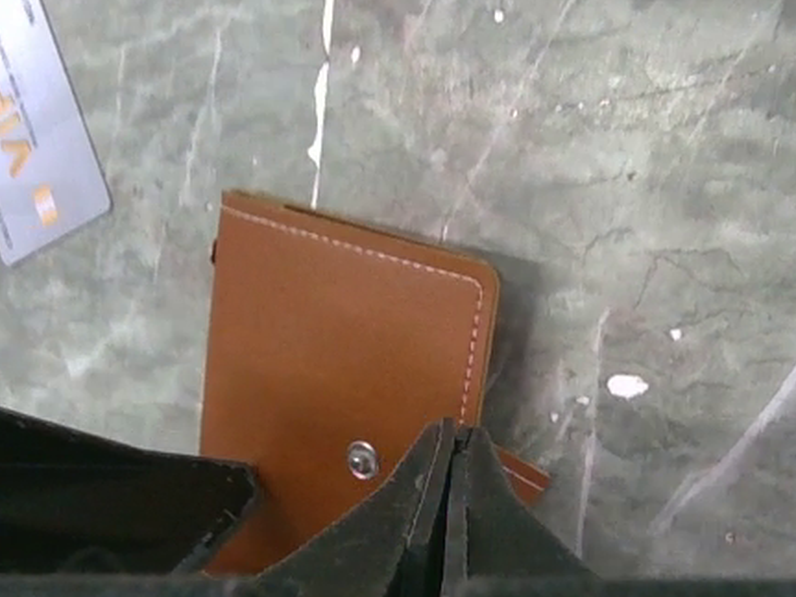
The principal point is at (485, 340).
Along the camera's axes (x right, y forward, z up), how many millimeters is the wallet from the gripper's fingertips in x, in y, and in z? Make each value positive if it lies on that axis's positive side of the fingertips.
(-23, 23, 25)
